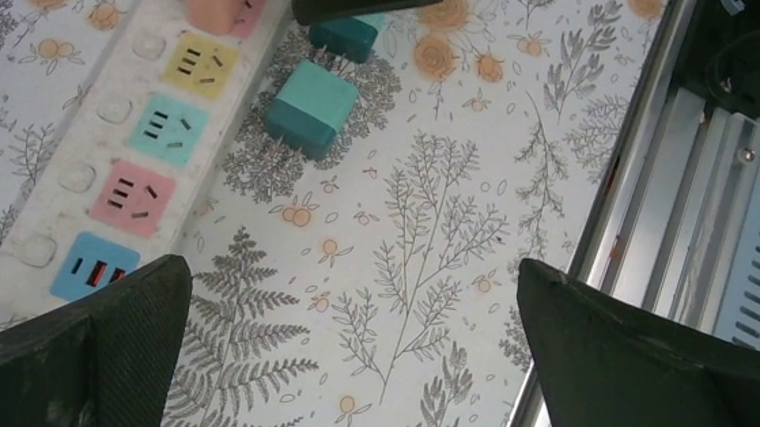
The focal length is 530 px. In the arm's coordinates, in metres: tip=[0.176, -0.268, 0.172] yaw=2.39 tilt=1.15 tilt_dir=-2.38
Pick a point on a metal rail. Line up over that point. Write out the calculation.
Metal rail: pixel (719, 146)
Spot straight below the gripper: (317, 311)
Offset right in the picture ≈ 0.281 m
Offset up in the picture ≈ 0.118 m
Picture right, in the arm's axes = (cos(yaw), sin(yaw)) = (cos(2.39), sin(2.39)) = (-0.731, 0.683)
Picture up, in the arm's axes = (-sin(yaw), cos(yaw)) = (-0.683, -0.731)
Move = offset right × picture right + offset up × picture up = 0.281 × (-0.731, 0.683) + 0.118 × (-0.683, -0.731) = (-0.286, 0.106) m
Goal = tip + move = (0.176, -0.268) + (-0.286, 0.106) = (-0.110, -0.162) m
Distance to move = √((-0.286)² + 0.106²) = 0.305 m
Already lined up (within 0.02 m)? 0.305 ≥ 0.02, so no
